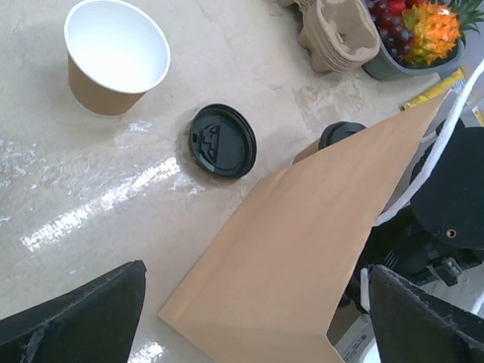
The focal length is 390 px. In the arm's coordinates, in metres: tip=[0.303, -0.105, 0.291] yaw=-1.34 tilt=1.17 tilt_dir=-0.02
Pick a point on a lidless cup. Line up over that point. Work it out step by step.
Lidless cup: pixel (117, 53)
Where the gripper would land: (121, 296)
Error right in the image ≈ -0.040 m
Error up in the image ≈ 0.207 m
Image right, in the arm's axes = (cos(yaw), sin(yaw)) = (cos(-1.34), sin(-1.34)) = (0.229, -0.973)
Image up, in the arm's axes = (-sin(yaw), cos(yaw)) = (0.973, 0.229)
Move = error right × image right + error up × image up = -0.040 × (0.229, -0.973) + 0.207 × (0.973, 0.229) = (0.192, 0.086) m
Target = tip + move = (0.303, -0.105) + (0.192, 0.086) = (0.495, -0.019) m
Length of the move = √(0.192² + 0.086²) = 0.210 m
Lined up already (within 0.02 m)? 0.210 ≥ 0.02, so no
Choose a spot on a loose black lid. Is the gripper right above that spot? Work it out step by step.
Loose black lid: pixel (222, 140)
Where the gripper would land: (121, 296)
Error right in the image ≈ 0.098 m
Error up in the image ≈ 0.188 m
Image right, in the arm's axes = (cos(yaw), sin(yaw)) = (cos(-1.34), sin(-1.34)) = (0.229, -0.973)
Image up, in the arm's axes = (-sin(yaw), cos(yaw)) = (0.973, 0.229)
Move = error right × image right + error up × image up = 0.098 × (0.229, -0.973) + 0.188 × (0.973, 0.229) = (0.205, -0.052) m
Target = tip + move = (0.303, -0.105) + (0.205, -0.052) = (0.508, -0.157) m
Length of the move = √(0.205² + (-0.052)²) = 0.211 m
Lined up (within 0.02 m)? 0.211 ≥ 0.02, so no
